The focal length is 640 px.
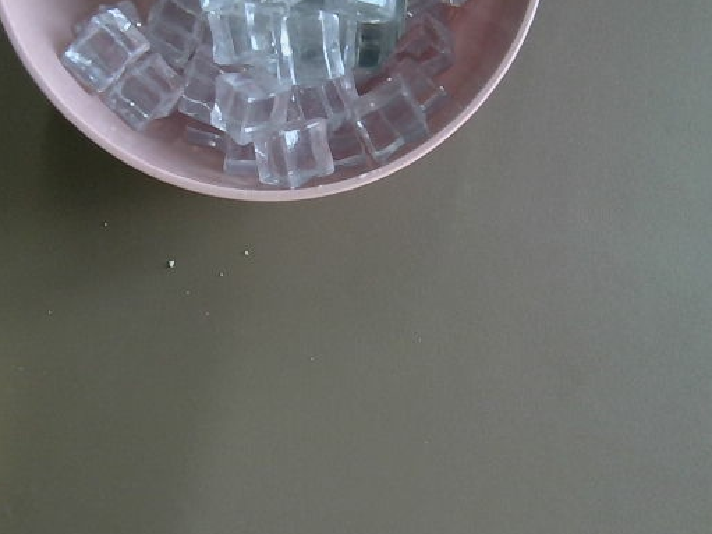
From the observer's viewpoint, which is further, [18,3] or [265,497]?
[265,497]

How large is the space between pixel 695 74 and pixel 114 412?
0.332 metres

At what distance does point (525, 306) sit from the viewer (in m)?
0.323

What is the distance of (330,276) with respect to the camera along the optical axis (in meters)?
0.317

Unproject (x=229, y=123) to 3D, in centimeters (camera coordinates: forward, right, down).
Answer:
(24.3, -4.9, -5.5)

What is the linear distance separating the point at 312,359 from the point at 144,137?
132 millimetres

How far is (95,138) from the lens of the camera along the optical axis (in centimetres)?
22.0

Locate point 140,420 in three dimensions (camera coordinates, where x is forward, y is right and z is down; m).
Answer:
(0.312, -0.106, 0.075)

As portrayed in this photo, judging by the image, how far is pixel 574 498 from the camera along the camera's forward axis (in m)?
0.326

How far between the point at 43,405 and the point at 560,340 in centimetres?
25.6

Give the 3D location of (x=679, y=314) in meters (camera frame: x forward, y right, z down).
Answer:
(0.327, 0.160, 0.023)

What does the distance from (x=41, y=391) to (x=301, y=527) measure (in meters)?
0.144

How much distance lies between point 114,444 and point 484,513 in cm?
18.4

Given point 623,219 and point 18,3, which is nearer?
point 18,3

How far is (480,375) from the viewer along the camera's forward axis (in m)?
0.322

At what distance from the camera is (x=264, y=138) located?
0.241 m

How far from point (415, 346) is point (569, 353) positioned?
0.076 metres

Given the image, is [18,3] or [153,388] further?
[153,388]

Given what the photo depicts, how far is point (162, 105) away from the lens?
0.256 metres

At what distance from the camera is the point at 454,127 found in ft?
0.734

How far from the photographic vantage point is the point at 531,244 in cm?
32.3
